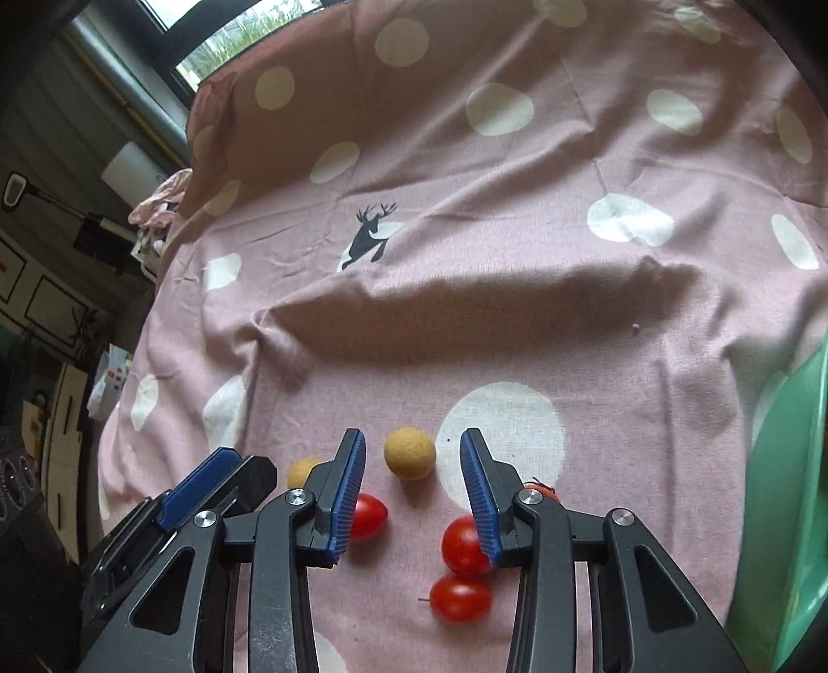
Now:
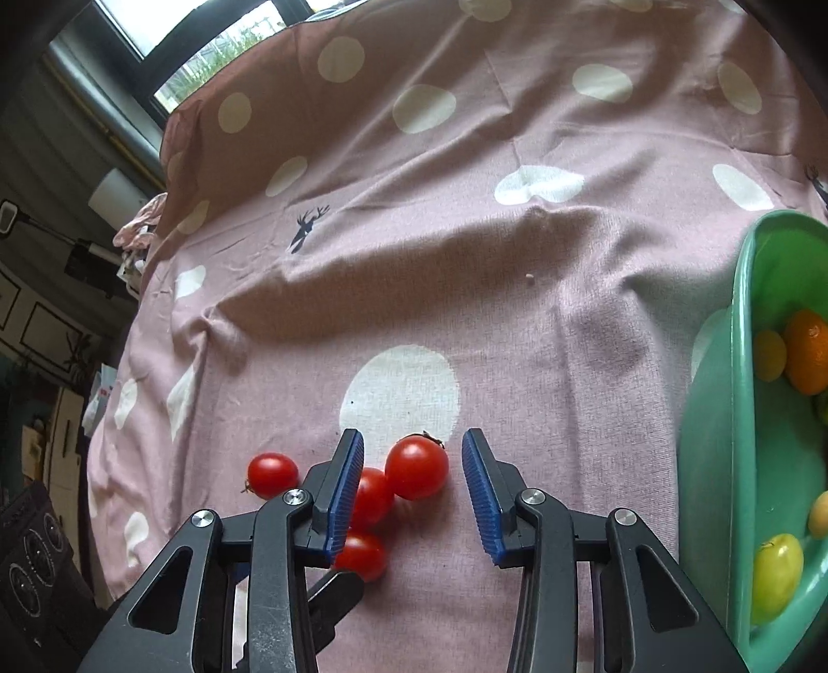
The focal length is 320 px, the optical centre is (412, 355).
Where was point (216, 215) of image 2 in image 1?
[249, 197]
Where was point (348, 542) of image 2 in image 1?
[455, 589]
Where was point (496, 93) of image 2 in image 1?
[575, 106]
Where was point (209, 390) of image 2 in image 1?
[261, 409]
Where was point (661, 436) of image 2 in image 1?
[738, 492]
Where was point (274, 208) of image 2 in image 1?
[324, 198]
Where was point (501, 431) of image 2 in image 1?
[605, 477]
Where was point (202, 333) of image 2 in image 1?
[253, 342]
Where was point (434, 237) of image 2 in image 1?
[550, 273]
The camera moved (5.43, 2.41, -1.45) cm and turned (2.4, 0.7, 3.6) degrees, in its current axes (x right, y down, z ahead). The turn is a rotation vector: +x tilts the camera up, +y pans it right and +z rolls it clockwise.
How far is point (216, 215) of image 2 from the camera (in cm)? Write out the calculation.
In image 1: (249, 197)
Lens distortion: too large to triangulate
Depth by eye ≈ 38.5 cm
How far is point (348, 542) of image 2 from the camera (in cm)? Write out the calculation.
In image 1: (455, 589)
Lens distortion: too large to triangulate
Depth by eye ≈ 12.0 cm
